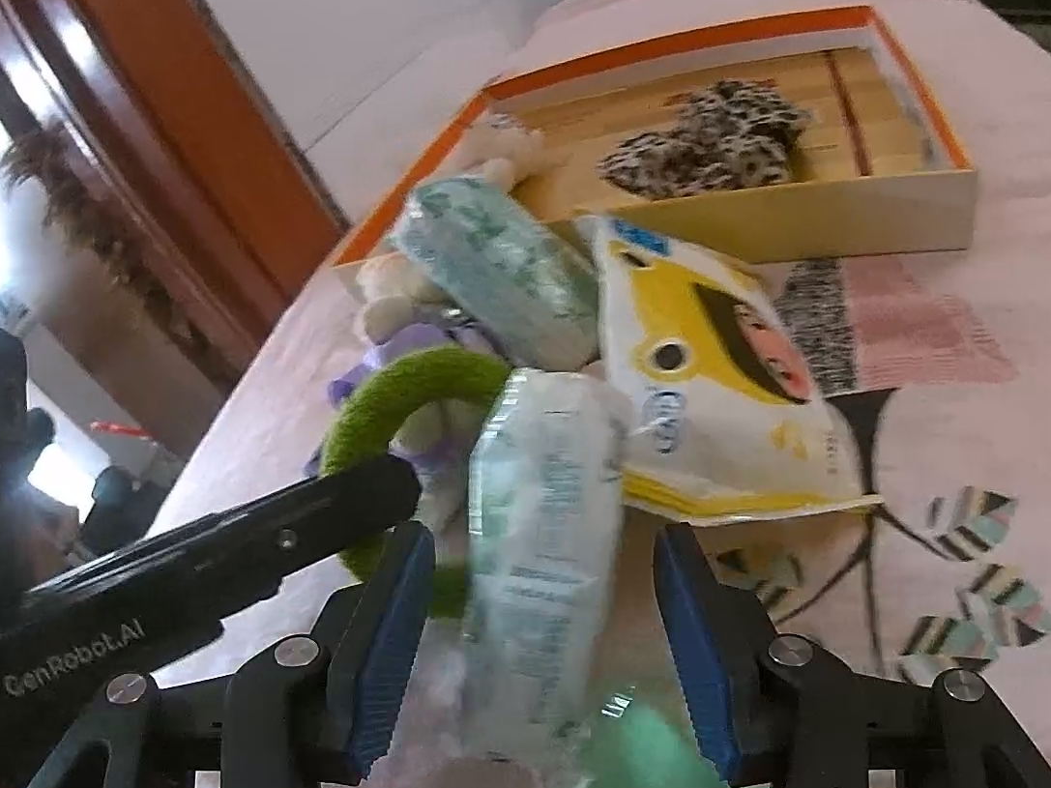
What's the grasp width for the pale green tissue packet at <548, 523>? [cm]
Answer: roughly 2.7 centimetres
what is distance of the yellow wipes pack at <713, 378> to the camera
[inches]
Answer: The depth is 5.6 inches.
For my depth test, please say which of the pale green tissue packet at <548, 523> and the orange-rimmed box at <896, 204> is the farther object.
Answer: It would be the orange-rimmed box.
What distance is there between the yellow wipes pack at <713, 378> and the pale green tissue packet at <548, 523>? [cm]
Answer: About 6.0 centimetres.
